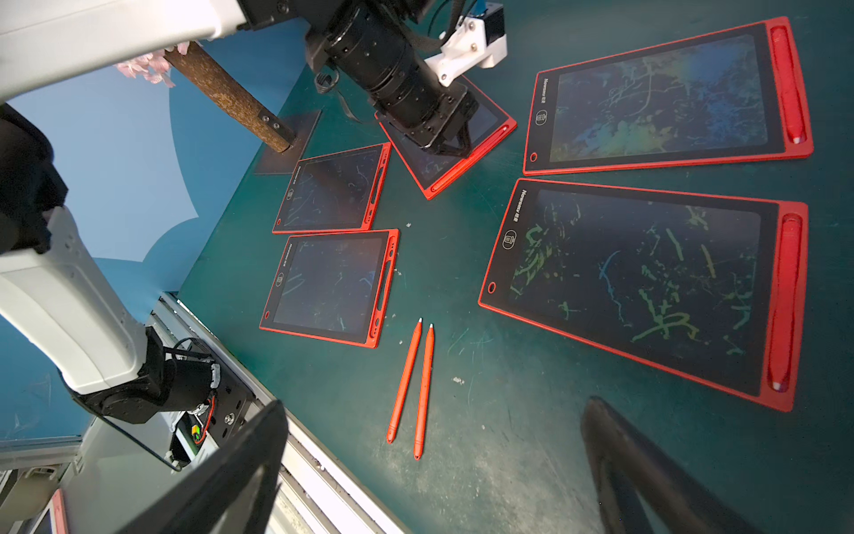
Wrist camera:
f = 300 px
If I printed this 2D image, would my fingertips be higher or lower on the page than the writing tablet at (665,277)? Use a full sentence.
In the 2D image, the fingertips appear lower than the writing tablet at (665,277).

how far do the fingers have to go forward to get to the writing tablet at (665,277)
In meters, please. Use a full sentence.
For the fingertips to be even with the writing tablet at (665,277), the arm must advance 0.153 meters.

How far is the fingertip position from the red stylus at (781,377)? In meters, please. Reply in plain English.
Straight-line range from the fingertips to the red stylus at (781,377): 0.262 meters.

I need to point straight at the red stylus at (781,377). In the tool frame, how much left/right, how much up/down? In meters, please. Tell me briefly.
It's 0.237 meters to the right and 0.074 meters down.

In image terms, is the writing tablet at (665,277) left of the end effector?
no

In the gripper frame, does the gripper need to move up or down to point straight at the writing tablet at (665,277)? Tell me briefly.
Shift down.

